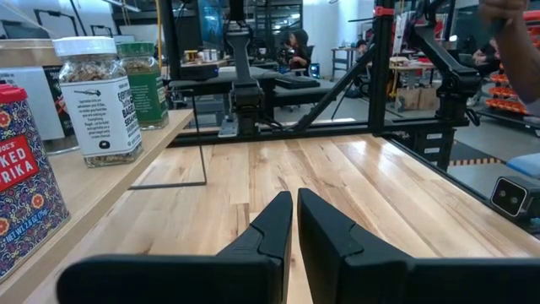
How far left or right should I steer the arm to line up with the white-lidded jar @ 94,84?
1: left by 15.6 cm 2: right by 15.6 cm
Answer:
1
Euclidean distance, fingertips → the green-lidded jar @ 136,51?
1: 49.4 cm 2: 33.8 cm
Answer:
2
Give the depth of the white-lidded jar @ 94,84 relative to the camera.
1: 10.2 cm 2: 22.2 cm
Answer:
2
To point my fingers straight at the white-lidded jar @ 94,84, up or down in my image?
1: down 2: up
Answer:
2
